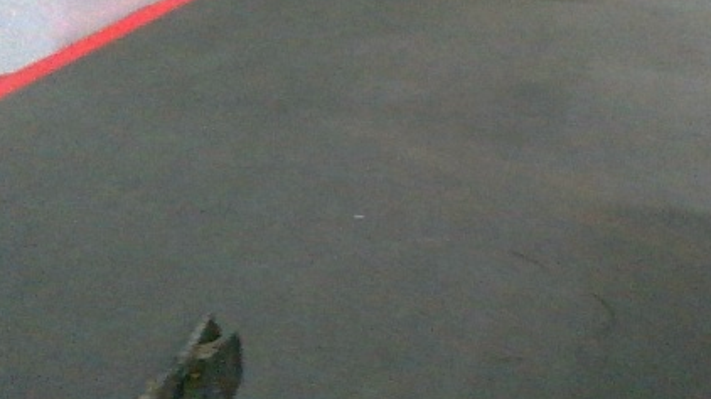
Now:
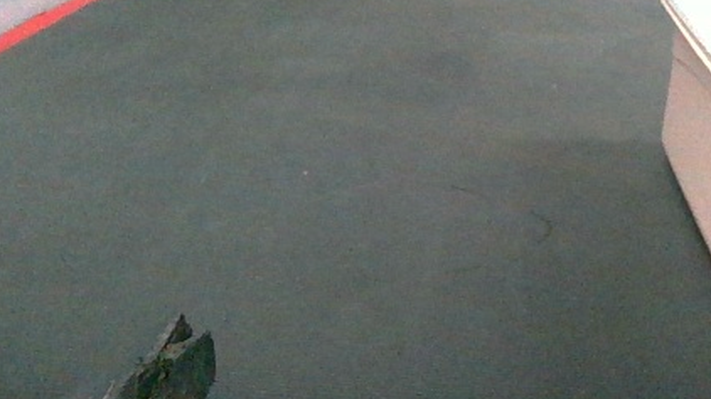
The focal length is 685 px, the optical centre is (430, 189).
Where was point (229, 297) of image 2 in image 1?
[250, 357]
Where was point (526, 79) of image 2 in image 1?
[619, 124]
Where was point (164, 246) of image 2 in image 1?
[199, 286]
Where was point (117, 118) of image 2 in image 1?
[188, 130]
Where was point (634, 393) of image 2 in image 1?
out of view
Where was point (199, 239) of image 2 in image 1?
[235, 283]
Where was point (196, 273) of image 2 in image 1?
[223, 323]
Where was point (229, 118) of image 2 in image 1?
[297, 142]
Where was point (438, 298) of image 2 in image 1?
[470, 392]
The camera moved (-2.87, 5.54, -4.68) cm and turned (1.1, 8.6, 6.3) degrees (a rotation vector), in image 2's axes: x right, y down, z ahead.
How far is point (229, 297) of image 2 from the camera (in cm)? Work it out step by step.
Same point in image 1: (250, 357)
Lens distortion: small
With the camera's turn undone = (250, 357) rotated by (-1.1, -8.6, -6.3) degrees = (156, 406)
Disparity in y = 406 - 297 = 109 px
Pixels from centre = 406 - 189 = 217 px
Depth = (focal length * move down - pixels from centre * move ahead) / disparity = (685 * 5.54 - 217 * (-4.68)) / 109 = (3794.9 - (-1015.56)) / 109 = 4810.46 / 109 = 44.1 cm
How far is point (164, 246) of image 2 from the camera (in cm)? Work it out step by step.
Same point in image 1: (199, 286)
Lens distortion: small
With the camera's turn undone = (199, 286) rotated by (-1.1, -8.6, -6.3) degrees = (91, 339)
Disparity in y = 339 - 246 = 93 px
Pixels from centre = 339 - 189 = 150 px
Depth = (focal length * move down - pixels from centre * move ahead) / disparity = (685 * 5.54 - 150 * (-4.68)) / 93 = (3794.9 - (-702)) / 93 = 4496.9 / 93 = 48.4 cm
